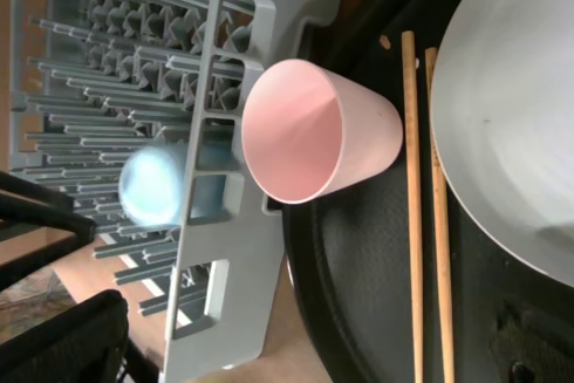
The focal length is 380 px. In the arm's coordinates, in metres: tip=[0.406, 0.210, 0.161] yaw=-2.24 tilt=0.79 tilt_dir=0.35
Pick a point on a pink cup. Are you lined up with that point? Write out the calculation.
Pink cup: at (321, 124)
Spot straight below the gripper: (481, 229)
Gap right in the picture ≈ -0.096 m
Gap up in the picture ≈ 0.060 m
Picture right, in the arm's axes = (cos(yaw), sin(yaw)) = (cos(-2.24), sin(-2.24)) = (-0.620, -0.784)
Picture up, in the arm's axes = (-sin(yaw), cos(yaw)) = (0.784, -0.620)
Move = gap right * picture right + gap up * picture up = -0.096 * (-0.620, -0.784) + 0.060 * (0.784, -0.620) = (0.107, 0.038) m
New position = tip + move = (0.406, 0.210) + (0.107, 0.038) = (0.513, 0.248) m
Length of the move = sqrt(0.107^2 + 0.038^2) = 0.114 m
Lined up (within 0.02 m)? 0.114 >= 0.02, so no
